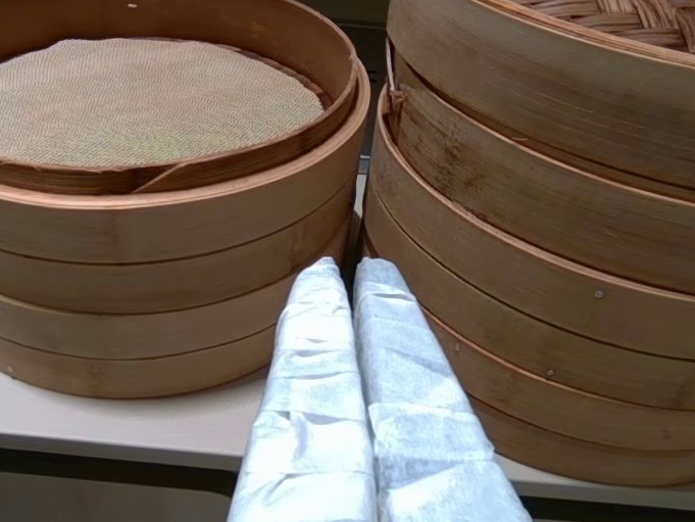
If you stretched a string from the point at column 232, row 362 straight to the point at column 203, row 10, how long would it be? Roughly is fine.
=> The distance is about 236 millimeters.
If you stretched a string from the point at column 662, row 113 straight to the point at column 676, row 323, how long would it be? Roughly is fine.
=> The distance is about 86 millimeters.
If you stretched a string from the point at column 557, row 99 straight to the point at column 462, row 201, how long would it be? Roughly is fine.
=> The distance is about 60 millimeters.
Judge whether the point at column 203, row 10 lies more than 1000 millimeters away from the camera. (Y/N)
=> N.
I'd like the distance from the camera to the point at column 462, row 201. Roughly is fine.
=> Depth: 285 millimeters.
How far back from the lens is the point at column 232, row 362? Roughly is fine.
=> That's 334 millimeters.
